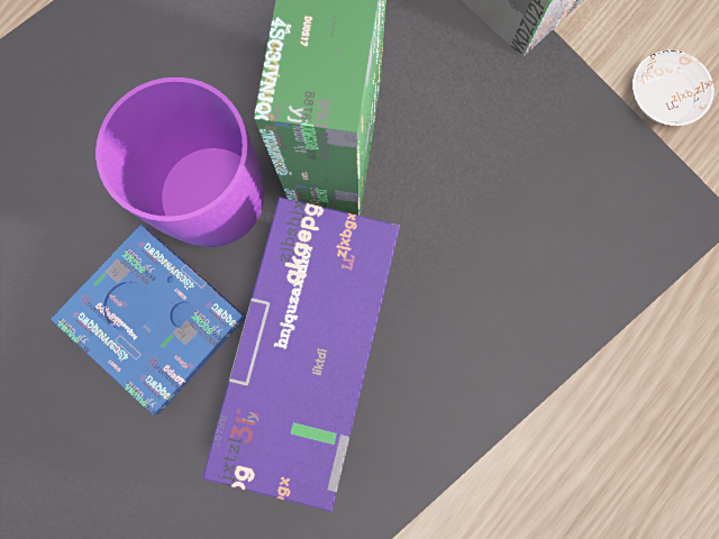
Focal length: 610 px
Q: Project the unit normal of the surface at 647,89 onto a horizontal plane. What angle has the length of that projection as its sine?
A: 0°
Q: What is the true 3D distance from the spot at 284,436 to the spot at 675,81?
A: 335 mm
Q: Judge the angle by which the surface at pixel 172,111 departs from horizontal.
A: 89°
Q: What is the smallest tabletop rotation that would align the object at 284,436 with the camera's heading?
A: 15°
